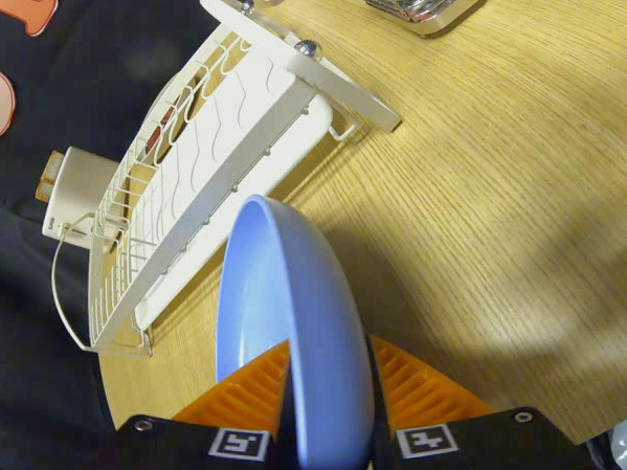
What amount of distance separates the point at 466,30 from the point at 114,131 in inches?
33.28

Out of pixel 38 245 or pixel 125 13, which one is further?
pixel 38 245

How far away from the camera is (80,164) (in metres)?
0.53

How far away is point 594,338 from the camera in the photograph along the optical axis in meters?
0.09

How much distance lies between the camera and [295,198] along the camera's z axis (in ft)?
0.80

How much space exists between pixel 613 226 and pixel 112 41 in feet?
2.78

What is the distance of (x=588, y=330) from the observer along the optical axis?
9.3 cm

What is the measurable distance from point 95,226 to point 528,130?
48.2cm

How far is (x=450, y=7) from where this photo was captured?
15.7 cm

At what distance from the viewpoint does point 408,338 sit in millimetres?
150

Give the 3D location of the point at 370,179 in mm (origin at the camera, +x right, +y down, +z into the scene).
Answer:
(33, -37, 198)

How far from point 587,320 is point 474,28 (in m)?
0.21

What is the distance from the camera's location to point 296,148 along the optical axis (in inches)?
7.84

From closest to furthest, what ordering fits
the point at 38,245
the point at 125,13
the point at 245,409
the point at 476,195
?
1. the point at 245,409
2. the point at 476,195
3. the point at 125,13
4. the point at 38,245

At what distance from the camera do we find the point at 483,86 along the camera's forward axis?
0.513 ft

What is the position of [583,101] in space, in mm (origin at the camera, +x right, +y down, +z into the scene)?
(128, -69, 112)

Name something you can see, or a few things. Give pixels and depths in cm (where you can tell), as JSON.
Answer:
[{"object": "white wire dish rack", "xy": [202, 169]}, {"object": "pale blue round plate", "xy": [286, 314]}, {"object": "light wooden tabletop", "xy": [566, 157], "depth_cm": 11.6}, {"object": "cable", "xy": [53, 283]}]

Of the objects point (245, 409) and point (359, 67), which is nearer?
point (245, 409)
